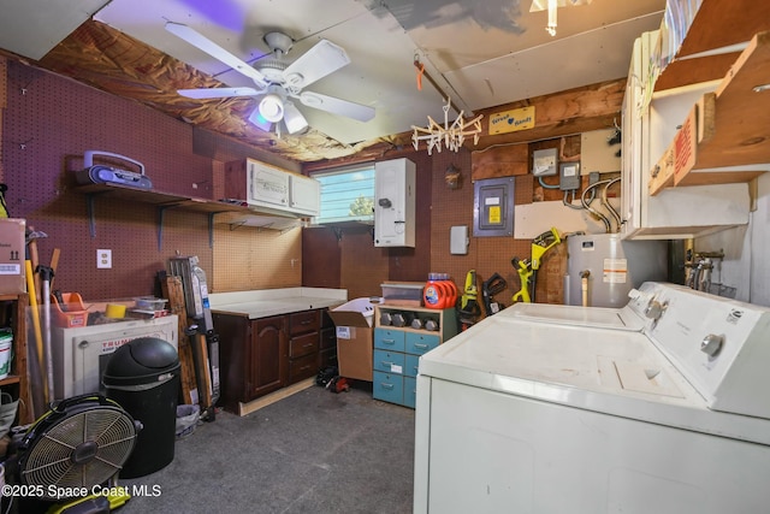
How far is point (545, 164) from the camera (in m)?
2.994
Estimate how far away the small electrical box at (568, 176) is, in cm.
290.2
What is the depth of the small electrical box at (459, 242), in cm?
341.6
